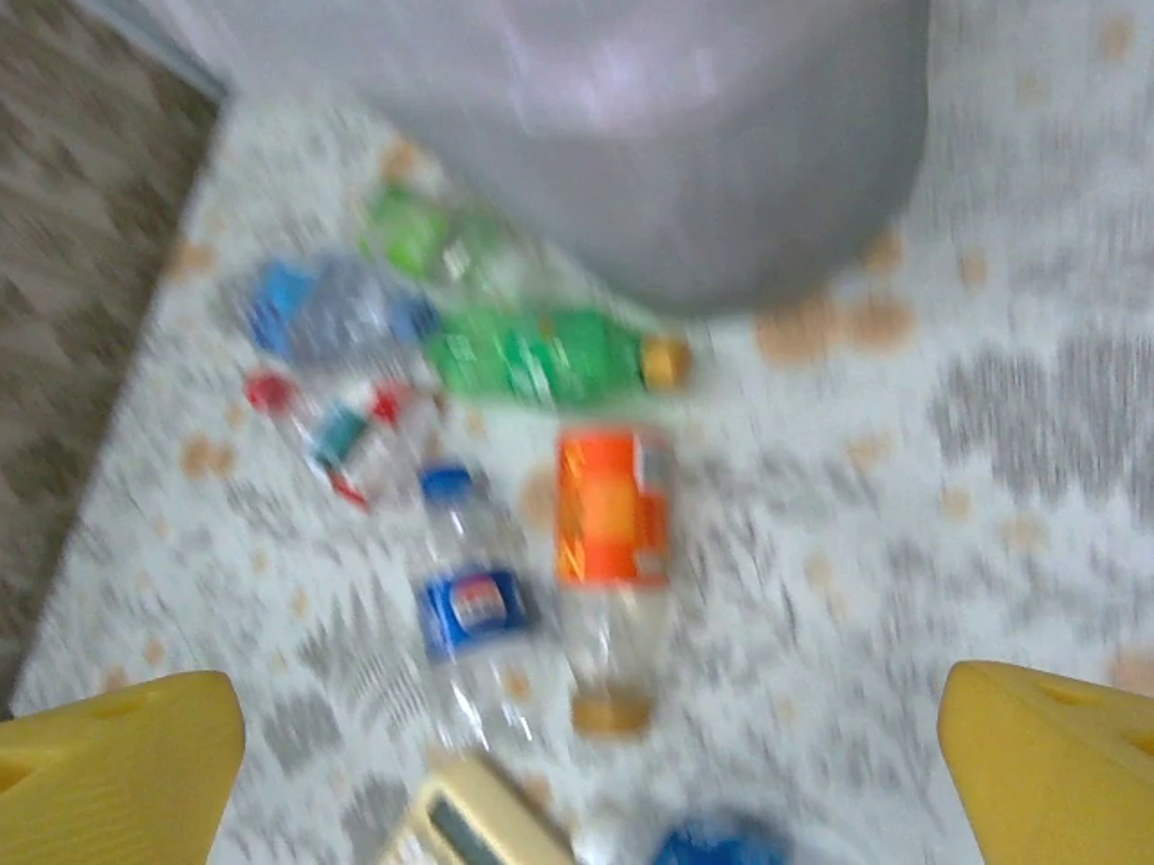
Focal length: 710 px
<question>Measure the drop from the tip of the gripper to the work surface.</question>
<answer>The tips are 275 mm up.</answer>
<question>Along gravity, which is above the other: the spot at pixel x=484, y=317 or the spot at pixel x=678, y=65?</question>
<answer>It's the spot at pixel x=678, y=65.</answer>
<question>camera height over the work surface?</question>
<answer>It's 364 mm up.</answer>
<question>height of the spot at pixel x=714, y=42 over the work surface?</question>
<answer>Its height is 206 mm.</answer>
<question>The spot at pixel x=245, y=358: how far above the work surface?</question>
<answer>It's 0 mm up.</answer>
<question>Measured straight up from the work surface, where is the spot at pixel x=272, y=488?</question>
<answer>Its height is 0 mm.</answer>
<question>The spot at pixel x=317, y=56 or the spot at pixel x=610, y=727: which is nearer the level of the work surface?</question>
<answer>It's the spot at pixel x=610, y=727.</answer>
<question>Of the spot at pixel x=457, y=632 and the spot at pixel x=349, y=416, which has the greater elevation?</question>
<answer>The spot at pixel x=457, y=632 is higher.</answer>
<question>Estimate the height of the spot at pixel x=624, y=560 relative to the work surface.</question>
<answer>It's 53 mm up.</answer>
